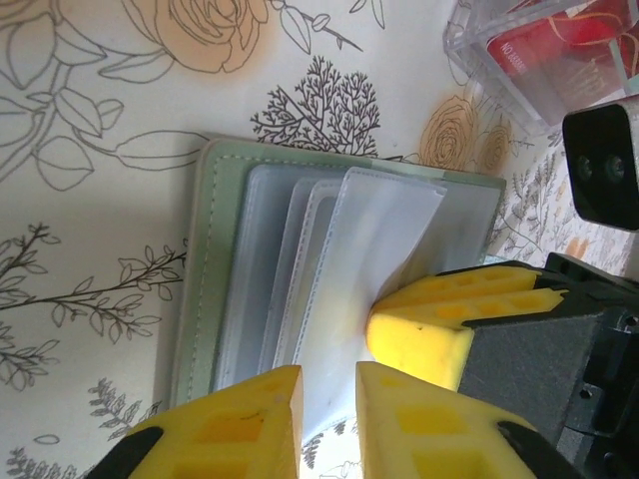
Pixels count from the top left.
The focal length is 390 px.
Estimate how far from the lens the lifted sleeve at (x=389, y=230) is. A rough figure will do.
5 in.

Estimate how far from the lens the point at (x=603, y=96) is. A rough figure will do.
7 in.

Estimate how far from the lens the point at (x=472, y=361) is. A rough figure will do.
5 in.

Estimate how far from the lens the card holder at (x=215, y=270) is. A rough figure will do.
4 in.

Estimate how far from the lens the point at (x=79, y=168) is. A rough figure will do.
3 in.

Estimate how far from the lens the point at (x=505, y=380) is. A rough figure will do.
4 in.

